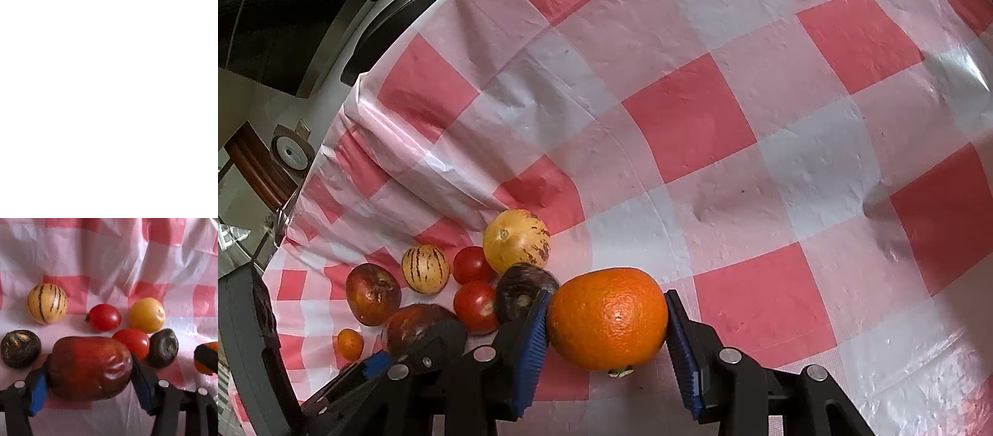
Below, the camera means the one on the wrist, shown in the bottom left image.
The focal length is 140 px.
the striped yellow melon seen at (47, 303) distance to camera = 12 cm.
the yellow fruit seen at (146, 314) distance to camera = 15 cm.
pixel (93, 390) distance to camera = 9 cm.
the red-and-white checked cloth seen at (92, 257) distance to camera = 13 cm.
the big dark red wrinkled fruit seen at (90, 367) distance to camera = 9 cm.
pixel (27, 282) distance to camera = 14 cm.
